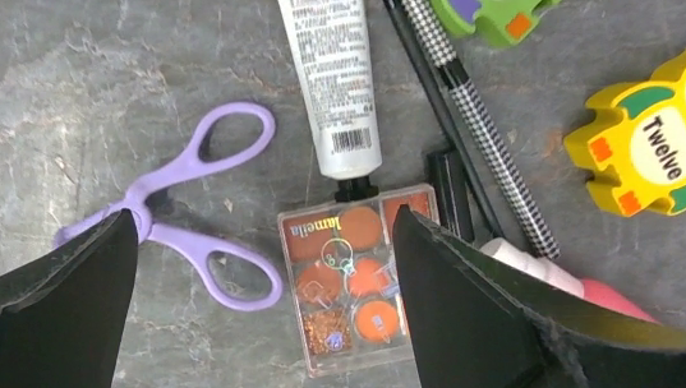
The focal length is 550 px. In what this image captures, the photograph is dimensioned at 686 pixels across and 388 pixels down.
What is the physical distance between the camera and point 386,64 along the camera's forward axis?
9.11 inches

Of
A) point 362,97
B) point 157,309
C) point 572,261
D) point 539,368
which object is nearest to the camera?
point 539,368

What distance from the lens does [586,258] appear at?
256 mm

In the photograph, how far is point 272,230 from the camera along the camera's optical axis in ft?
0.77

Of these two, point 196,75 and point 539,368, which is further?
point 196,75

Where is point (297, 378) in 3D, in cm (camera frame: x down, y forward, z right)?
(8.1, 24.7, -2.1)

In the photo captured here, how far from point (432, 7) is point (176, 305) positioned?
0.16 meters

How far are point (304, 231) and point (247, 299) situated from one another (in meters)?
0.04

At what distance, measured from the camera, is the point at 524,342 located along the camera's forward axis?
79mm

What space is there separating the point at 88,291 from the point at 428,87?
0.17 m

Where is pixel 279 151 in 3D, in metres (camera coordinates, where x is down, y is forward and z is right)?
(-0.018, 0.230, -0.027)

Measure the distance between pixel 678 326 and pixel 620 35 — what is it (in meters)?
0.13

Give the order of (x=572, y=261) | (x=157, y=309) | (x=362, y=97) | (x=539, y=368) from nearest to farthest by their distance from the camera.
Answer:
(x=539, y=368), (x=362, y=97), (x=157, y=309), (x=572, y=261)

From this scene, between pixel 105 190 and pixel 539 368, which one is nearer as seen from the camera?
pixel 539 368

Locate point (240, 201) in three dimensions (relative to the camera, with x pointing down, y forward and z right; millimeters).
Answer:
(3, 231, -44)

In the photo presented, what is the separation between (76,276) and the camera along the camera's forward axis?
97 mm

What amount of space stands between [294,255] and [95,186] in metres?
0.09

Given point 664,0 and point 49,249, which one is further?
point 664,0

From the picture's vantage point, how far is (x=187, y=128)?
0.22m

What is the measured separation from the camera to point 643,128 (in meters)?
0.23

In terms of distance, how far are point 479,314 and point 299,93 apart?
0.499 feet

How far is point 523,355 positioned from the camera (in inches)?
3.13

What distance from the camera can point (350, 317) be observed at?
236mm
